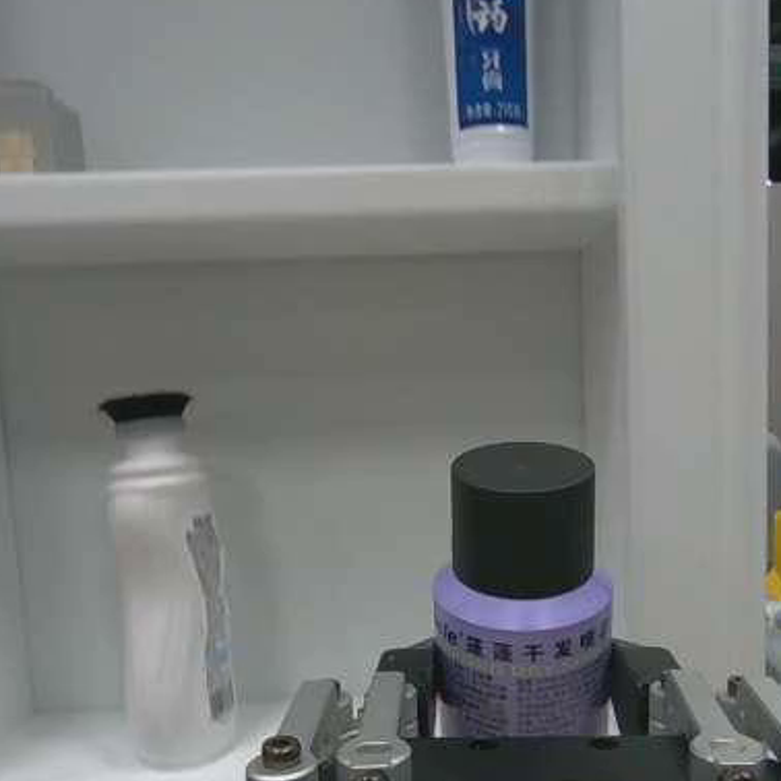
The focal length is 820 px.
What gripper opening do I need for the white bottle @ (168, 581) in m? A rough figure will do. -> 0.04m
Depth of the small jar @ (17, 129) from the viewer in m? A rough figure will do. -> 0.30m
What is the true length of the white bottle @ (168, 581), not its size in pixels in m? A rough figure will do. -> 0.15m
Camera distance of the blue-and-white facial cleanser tube @ (490, 54) in m? A rough figure will do. -> 0.32m
Depth of the white bottle @ (168, 581) from the viewer in m? A rough figure will do. -> 0.31m
